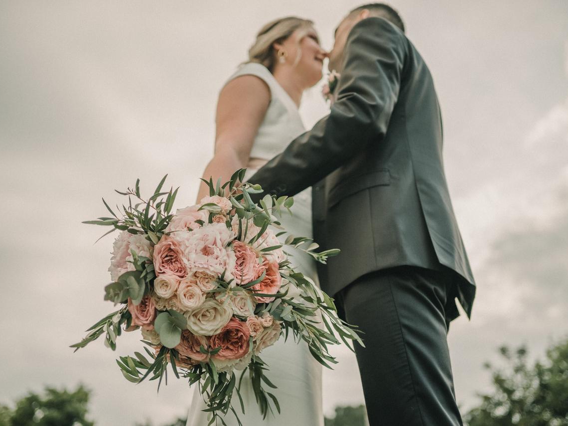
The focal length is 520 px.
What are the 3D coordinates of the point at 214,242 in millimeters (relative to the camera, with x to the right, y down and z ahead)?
(-236, 102, 1773)

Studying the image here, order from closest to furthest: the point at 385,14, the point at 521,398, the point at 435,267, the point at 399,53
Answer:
the point at 435,267 < the point at 399,53 < the point at 385,14 < the point at 521,398

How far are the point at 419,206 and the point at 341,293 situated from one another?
1.77 ft

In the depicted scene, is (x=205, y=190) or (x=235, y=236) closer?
(x=235, y=236)

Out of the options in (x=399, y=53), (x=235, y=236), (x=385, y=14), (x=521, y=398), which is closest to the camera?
(x=235, y=236)

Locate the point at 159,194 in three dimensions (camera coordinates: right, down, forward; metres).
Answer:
(-0.43, -0.06, 1.80)

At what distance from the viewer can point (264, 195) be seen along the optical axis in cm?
237

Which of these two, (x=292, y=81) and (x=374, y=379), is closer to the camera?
(x=374, y=379)

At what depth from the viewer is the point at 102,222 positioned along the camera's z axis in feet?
5.73

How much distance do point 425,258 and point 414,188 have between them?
1.28 feet

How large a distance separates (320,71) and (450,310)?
2.06 metres

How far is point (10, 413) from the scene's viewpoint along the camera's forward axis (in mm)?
36678

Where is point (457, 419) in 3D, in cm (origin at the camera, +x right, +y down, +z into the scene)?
(67, 80, 203)

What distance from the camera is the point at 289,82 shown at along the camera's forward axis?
3678 mm

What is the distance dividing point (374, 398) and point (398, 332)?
0.91 ft

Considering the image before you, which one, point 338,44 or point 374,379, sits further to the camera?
point 338,44

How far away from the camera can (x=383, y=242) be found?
7.41 ft

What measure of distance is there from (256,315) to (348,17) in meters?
2.56

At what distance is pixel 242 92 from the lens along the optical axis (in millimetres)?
3133

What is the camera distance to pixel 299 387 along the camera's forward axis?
2362 mm

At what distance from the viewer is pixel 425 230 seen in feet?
7.64

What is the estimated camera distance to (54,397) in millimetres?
38449

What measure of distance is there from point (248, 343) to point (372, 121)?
1.20m
